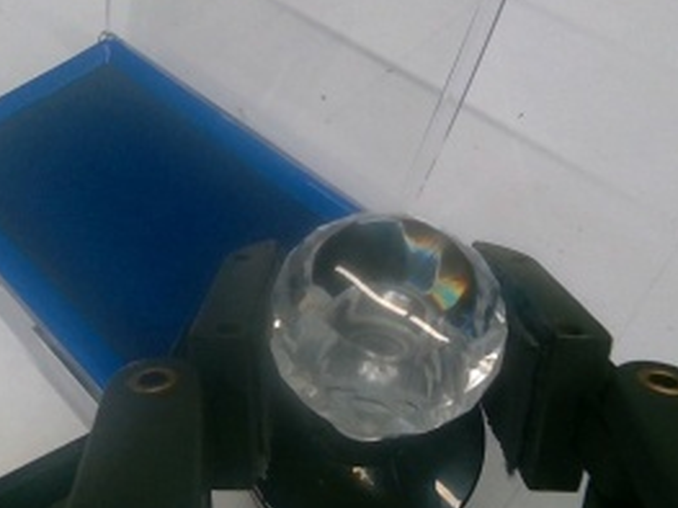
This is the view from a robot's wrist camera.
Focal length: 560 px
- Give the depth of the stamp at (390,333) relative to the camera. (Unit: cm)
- 7.5 centimeters
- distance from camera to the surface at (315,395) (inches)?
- 3.0 inches
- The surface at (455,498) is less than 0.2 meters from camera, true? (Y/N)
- Y
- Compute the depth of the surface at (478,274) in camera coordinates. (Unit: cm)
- 8.3 centimeters
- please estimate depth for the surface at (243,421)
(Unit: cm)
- 7.6 centimeters
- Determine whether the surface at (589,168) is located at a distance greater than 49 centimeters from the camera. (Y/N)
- N
